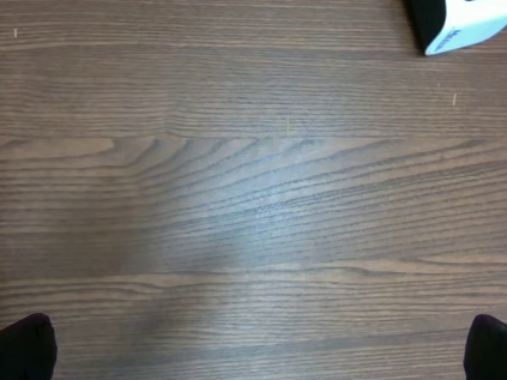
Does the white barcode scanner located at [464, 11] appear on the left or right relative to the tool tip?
Right

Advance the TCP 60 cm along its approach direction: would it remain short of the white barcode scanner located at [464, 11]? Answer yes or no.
No

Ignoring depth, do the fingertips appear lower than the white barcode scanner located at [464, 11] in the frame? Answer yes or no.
Yes

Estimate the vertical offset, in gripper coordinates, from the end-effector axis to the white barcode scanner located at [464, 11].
Up by 7.1 cm

